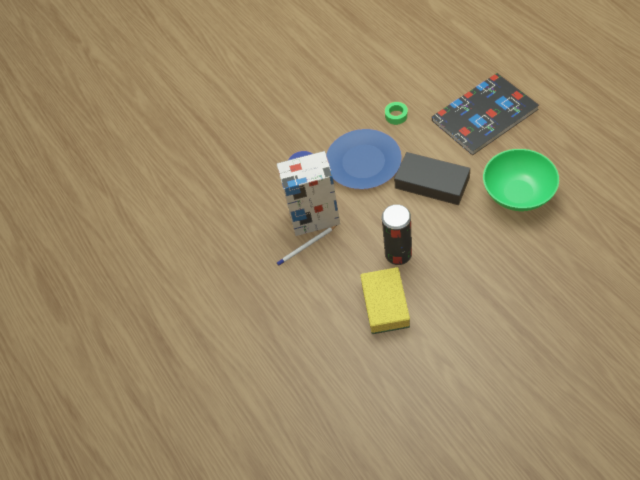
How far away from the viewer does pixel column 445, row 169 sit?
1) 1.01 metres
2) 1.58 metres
2
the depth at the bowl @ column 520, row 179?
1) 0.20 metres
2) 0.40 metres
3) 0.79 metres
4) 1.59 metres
4
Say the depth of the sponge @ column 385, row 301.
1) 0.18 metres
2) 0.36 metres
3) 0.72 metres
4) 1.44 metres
4
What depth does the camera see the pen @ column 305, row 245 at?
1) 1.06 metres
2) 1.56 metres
2
